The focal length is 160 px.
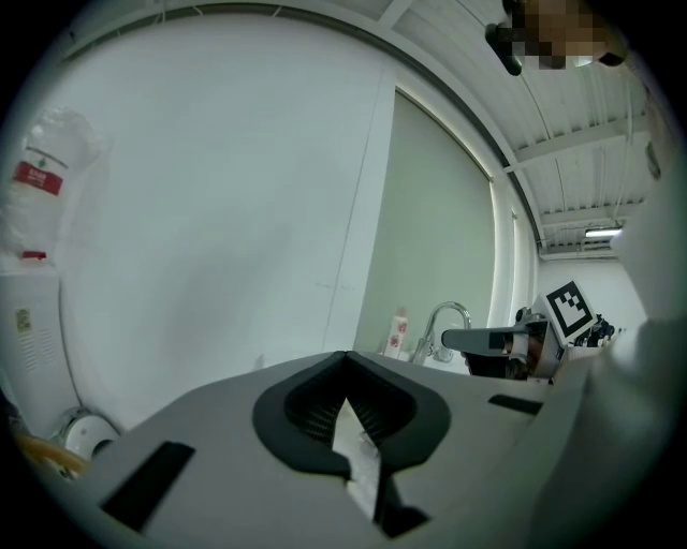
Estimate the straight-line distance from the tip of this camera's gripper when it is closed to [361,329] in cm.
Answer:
54.6

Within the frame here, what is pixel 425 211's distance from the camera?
77.2 cm

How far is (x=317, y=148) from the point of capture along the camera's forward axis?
41.6 centimetres

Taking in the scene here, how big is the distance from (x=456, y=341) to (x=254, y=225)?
450 mm

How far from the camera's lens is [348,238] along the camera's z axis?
0.453 meters

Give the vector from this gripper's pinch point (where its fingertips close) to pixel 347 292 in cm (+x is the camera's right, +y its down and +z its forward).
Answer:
(0.4, -0.4, 34.4)

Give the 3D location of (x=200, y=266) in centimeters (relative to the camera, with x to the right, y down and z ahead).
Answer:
(-33.8, -2.0, 31.0)

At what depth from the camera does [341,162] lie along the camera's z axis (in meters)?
0.446

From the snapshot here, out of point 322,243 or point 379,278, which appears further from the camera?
point 379,278

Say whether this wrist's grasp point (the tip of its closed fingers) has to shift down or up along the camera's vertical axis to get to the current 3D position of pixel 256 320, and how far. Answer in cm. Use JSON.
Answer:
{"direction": "down", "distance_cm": 5.8}

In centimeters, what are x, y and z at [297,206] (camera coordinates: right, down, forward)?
(-11.9, -18.1, 40.0)

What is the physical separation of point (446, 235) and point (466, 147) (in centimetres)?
112.5

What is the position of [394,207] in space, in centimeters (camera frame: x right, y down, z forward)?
(23.3, -30.7, 68.6)

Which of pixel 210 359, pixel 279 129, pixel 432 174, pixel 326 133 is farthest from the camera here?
pixel 432 174

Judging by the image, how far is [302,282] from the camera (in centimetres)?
40.7

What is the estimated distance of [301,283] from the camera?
406 millimetres

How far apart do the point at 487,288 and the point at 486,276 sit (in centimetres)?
12.1

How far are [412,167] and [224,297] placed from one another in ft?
3.284

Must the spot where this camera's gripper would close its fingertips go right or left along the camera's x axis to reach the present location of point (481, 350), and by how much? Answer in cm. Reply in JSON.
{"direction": "right", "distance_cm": 14.6}

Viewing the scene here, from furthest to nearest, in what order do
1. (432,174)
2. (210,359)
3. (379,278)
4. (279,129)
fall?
(432,174) > (379,278) > (279,129) > (210,359)

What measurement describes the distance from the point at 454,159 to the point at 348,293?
1.370 meters

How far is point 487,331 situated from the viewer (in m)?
0.139

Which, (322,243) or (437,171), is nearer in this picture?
(322,243)

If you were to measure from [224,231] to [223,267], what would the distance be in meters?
0.088

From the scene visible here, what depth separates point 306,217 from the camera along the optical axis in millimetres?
409

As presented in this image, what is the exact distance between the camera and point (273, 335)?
0.378 metres

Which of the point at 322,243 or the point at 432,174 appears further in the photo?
the point at 432,174
